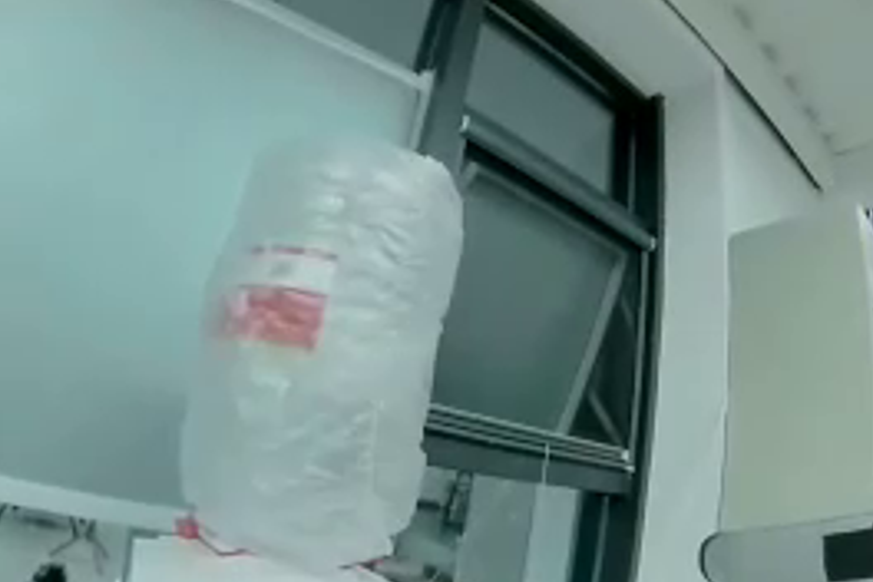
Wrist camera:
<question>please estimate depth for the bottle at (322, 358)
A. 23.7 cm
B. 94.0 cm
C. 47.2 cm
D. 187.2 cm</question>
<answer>C. 47.2 cm</answer>
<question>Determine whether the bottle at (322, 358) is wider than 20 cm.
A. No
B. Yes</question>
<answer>B. Yes</answer>
